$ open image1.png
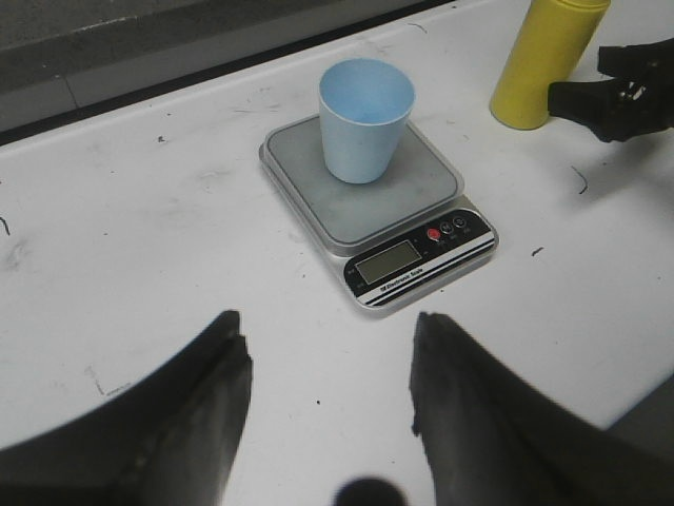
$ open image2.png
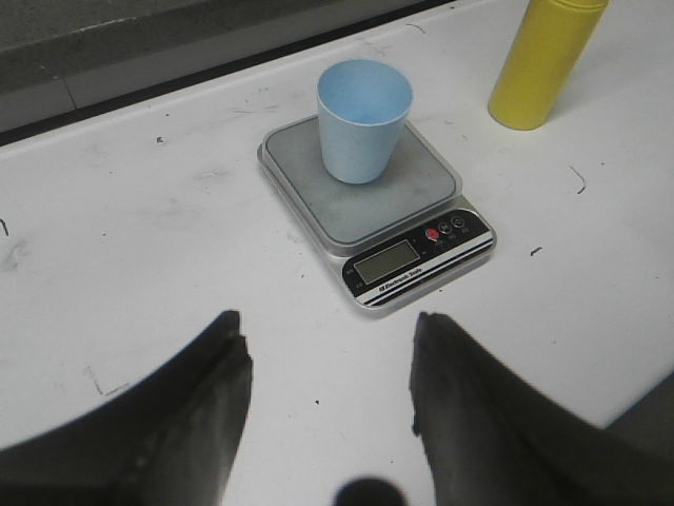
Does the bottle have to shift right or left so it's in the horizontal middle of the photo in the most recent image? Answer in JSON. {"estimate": "left"}
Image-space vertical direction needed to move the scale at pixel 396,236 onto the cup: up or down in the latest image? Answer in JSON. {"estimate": "up"}
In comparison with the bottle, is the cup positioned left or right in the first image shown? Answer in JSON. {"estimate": "left"}
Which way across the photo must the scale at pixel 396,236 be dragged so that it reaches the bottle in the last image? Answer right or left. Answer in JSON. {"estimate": "right"}
